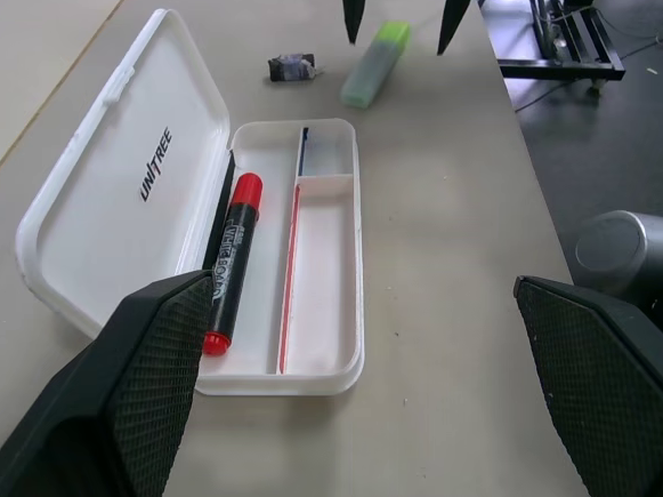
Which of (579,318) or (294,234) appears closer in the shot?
(579,318)

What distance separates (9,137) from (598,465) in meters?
0.41

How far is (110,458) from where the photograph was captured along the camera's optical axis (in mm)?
60

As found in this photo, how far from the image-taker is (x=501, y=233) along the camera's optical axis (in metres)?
0.26

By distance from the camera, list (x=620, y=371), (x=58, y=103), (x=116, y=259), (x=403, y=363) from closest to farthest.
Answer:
(x=620, y=371) → (x=116, y=259) → (x=403, y=363) → (x=58, y=103)

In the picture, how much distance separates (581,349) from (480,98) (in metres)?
0.30

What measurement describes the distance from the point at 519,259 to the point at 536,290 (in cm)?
16.5

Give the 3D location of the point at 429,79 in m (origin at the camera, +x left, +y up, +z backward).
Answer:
(-0.077, 0.134, -0.355)

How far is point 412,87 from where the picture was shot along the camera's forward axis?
350 mm

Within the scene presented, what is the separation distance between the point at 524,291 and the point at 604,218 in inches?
14.35

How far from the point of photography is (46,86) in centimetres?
37.7

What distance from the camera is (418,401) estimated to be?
0.659 ft

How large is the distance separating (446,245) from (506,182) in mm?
68

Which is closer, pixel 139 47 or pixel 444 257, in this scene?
pixel 139 47

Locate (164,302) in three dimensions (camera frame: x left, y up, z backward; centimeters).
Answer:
(2.9, -0.9, -7.8)

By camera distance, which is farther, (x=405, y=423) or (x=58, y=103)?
(x=58, y=103)

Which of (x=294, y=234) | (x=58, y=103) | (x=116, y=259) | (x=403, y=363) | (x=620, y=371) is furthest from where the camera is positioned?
(x=58, y=103)

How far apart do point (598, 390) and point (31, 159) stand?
1.224ft

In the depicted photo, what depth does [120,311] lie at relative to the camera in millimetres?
75

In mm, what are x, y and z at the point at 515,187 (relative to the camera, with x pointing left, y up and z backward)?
(-115, 38, -282)

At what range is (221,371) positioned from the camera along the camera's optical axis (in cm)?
21.0

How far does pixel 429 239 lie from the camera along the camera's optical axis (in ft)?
0.85

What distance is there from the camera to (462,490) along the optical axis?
6.97 inches
